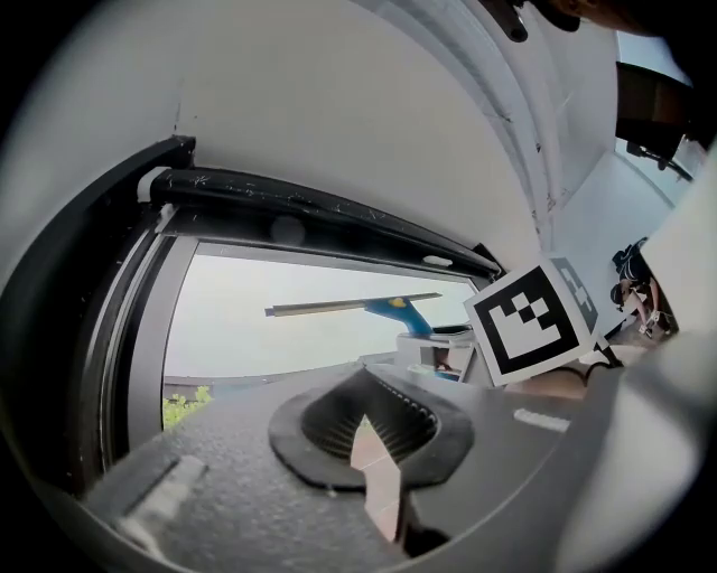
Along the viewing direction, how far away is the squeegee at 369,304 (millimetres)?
Looks like 233mm.
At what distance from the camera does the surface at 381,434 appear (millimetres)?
Estimated at 79mm.
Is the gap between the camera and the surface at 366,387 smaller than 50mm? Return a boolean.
False
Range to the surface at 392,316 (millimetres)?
It's roughly 224mm from the lens.
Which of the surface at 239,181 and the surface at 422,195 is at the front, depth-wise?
the surface at 239,181
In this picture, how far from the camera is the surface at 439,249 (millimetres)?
That's 281mm.
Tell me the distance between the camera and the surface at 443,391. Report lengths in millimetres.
Maybe 68mm.
